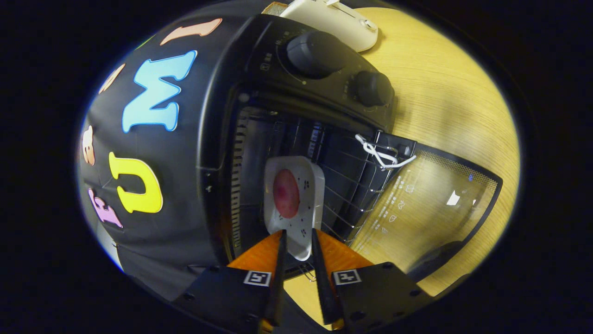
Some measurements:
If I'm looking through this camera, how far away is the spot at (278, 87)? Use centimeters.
7.2 cm
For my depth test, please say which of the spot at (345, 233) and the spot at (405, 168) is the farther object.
the spot at (345, 233)
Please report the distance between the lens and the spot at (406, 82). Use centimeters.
12.9 cm
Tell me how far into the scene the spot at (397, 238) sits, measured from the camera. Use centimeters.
13.1 cm
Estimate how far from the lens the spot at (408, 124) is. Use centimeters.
14.0 cm
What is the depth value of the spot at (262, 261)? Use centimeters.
8.1 cm
